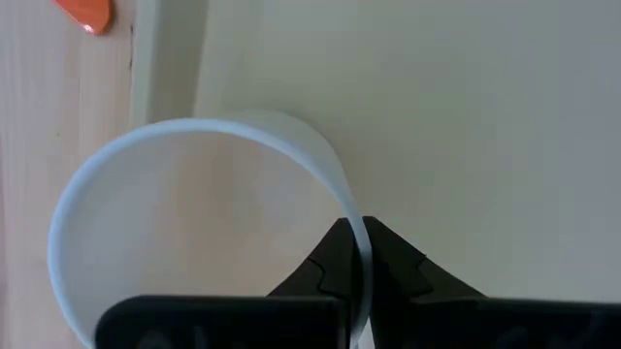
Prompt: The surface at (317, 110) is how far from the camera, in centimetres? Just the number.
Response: 16.1

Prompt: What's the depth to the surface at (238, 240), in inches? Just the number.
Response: 6.1

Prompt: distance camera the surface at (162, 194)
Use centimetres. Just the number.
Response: 12.2

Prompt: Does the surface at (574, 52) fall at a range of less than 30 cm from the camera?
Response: yes

